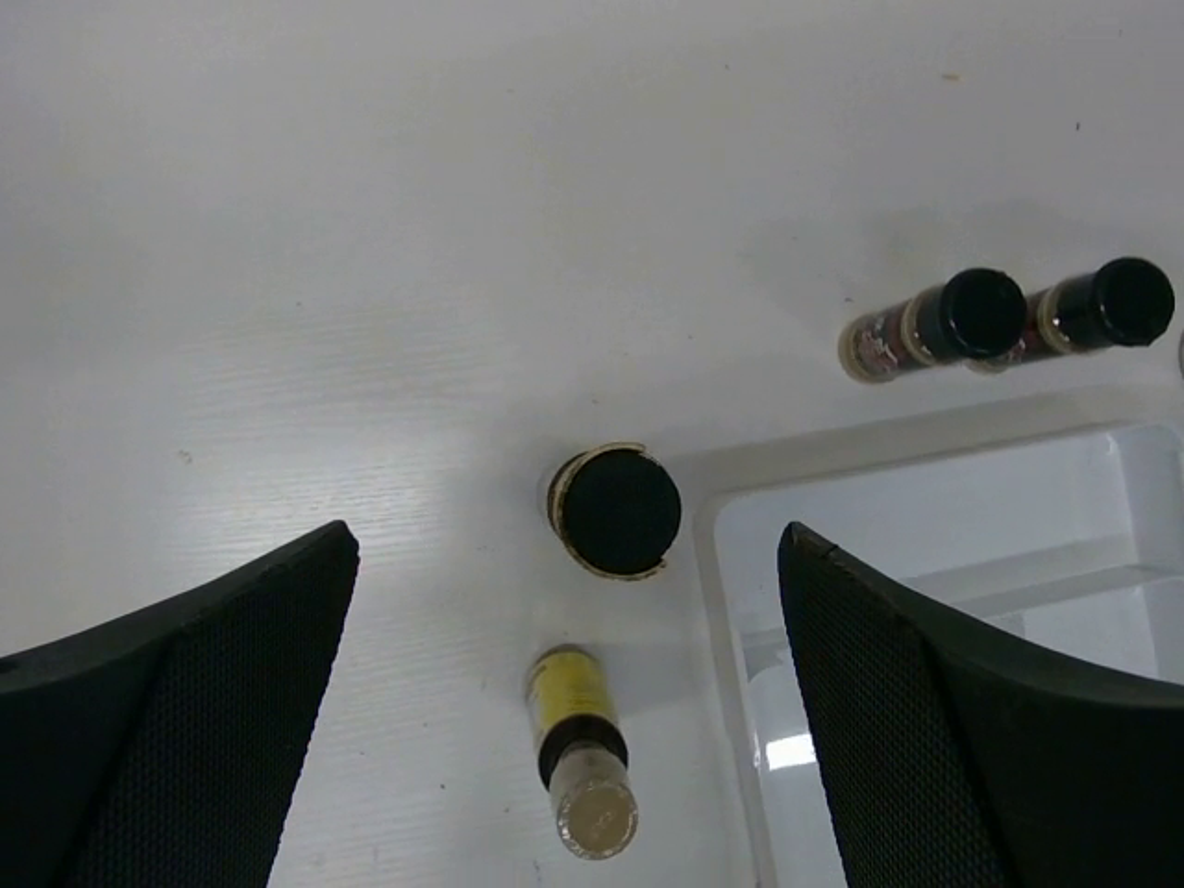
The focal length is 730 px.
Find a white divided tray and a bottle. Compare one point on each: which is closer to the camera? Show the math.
White divided tray: at (1049, 537), depth ≈ 42.3 cm
Bottle: at (968, 319), depth ≈ 31.3 cm
Compare the depths: 31.3 < 42.3
Answer: bottle
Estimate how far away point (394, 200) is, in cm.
38.8
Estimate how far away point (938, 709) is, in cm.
7.8
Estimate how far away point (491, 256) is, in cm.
39.3
